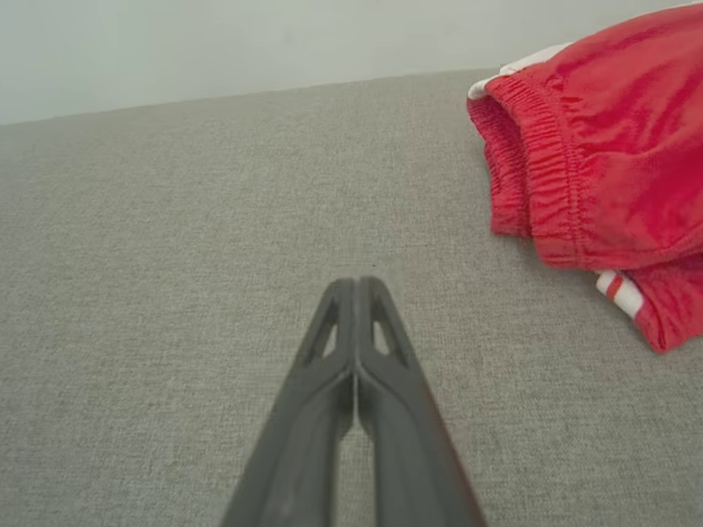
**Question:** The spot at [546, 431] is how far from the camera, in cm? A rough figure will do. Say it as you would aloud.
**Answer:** sixteen centimetres

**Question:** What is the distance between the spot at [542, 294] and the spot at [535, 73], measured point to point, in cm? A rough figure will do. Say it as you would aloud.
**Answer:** eleven centimetres

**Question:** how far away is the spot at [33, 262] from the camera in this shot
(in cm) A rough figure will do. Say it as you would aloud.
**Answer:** twenty-six centimetres

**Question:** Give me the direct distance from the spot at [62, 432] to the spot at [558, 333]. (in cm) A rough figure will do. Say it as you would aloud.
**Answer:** nineteen centimetres

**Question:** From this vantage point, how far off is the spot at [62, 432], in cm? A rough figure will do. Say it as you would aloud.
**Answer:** nineteen centimetres

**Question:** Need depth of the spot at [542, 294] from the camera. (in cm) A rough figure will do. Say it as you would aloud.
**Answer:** twenty centimetres

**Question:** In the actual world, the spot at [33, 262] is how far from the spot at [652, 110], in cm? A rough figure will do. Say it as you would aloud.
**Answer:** thirty centimetres

